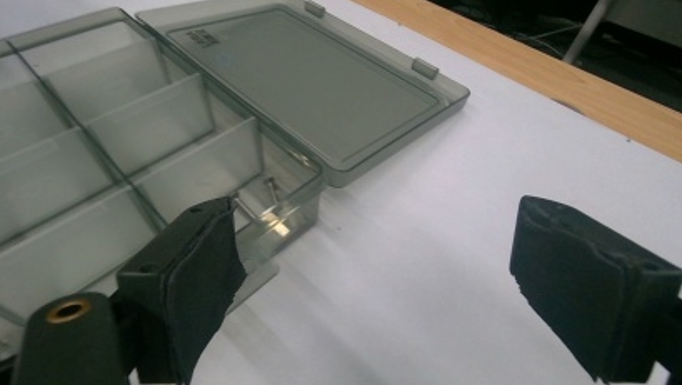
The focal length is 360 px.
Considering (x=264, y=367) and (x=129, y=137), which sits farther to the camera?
(x=129, y=137)

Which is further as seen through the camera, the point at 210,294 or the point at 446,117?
the point at 446,117

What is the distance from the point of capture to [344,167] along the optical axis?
211 mm

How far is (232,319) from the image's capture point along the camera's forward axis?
0.161 metres

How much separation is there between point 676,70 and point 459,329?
202.3 centimetres

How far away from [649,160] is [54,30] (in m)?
0.387

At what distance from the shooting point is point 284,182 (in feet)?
0.677

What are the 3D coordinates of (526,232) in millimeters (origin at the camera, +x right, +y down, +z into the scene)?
(44, 10, 86)

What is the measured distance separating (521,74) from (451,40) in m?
0.074

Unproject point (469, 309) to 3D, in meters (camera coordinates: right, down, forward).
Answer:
(0.061, 0.055, 0.171)

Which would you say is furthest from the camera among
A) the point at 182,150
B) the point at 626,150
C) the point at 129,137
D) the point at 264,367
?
the point at 626,150

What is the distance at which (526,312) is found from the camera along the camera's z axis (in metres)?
0.171

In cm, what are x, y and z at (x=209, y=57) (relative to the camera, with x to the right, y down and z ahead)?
(-9.9, -10.2, 27.3)

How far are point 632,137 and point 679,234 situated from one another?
106 millimetres

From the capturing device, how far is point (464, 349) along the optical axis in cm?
15.9

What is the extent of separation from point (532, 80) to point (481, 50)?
0.056 metres

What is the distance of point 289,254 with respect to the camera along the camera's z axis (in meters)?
0.182

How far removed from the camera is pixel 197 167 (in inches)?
6.70

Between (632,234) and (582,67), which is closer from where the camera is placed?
(632,234)

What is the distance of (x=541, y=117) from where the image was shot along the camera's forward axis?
0.852ft

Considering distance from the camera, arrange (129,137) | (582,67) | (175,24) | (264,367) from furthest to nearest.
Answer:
(582,67), (175,24), (129,137), (264,367)

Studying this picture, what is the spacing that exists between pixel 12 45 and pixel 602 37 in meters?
2.005

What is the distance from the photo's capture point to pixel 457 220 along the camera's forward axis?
201 millimetres
